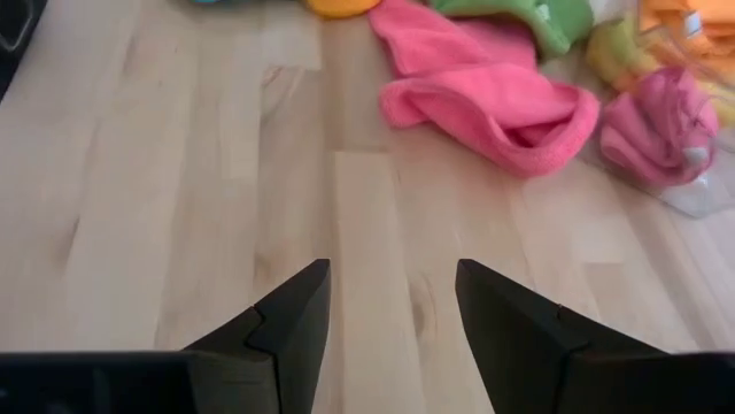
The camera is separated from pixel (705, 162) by 12 inches.
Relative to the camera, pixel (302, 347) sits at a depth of 3 inches.
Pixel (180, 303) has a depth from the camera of 8 inches.
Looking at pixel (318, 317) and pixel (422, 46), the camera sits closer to pixel (318, 317).
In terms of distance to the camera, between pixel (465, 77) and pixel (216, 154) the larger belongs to pixel (465, 77).
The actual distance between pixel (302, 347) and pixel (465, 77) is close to 10 inches.
